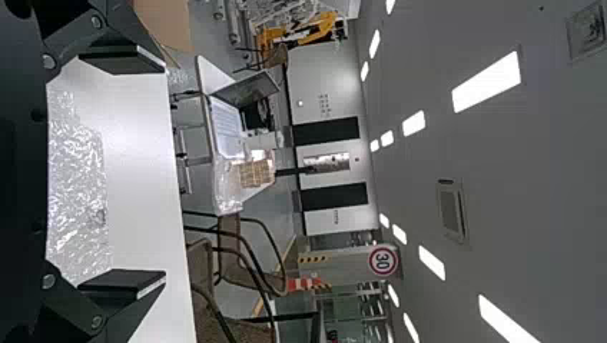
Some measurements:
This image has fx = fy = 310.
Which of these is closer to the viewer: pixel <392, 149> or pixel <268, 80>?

pixel <268, 80>

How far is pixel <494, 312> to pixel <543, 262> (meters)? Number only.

1.1

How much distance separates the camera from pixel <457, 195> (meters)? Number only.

3.9

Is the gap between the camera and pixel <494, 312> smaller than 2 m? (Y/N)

N.

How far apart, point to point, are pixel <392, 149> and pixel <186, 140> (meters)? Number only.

5.5

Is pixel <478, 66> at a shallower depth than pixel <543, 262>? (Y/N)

N.

